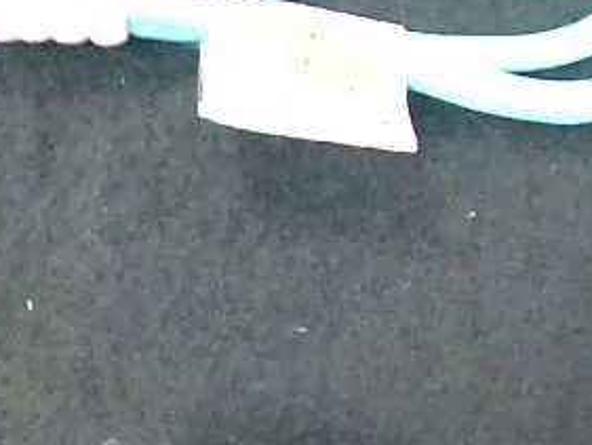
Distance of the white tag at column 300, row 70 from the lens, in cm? 15.6 cm
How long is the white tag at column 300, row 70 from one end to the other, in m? 0.034 m
